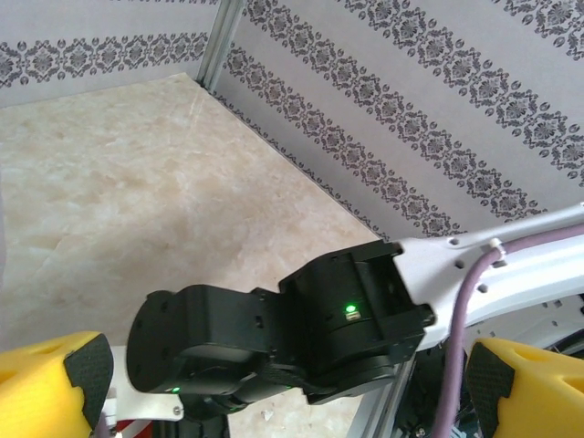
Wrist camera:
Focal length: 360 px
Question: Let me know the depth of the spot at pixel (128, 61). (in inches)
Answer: 27.2 inches

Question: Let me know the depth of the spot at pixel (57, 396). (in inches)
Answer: 2.9 inches

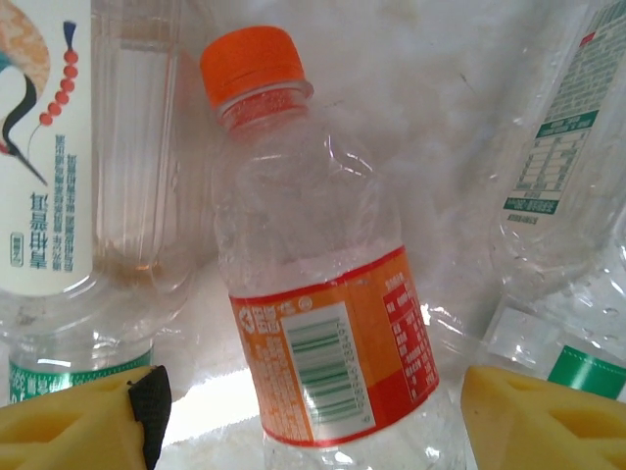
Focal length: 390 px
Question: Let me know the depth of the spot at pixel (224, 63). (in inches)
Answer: 4.2 inches

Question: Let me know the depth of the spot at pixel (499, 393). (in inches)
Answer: 3.0 inches

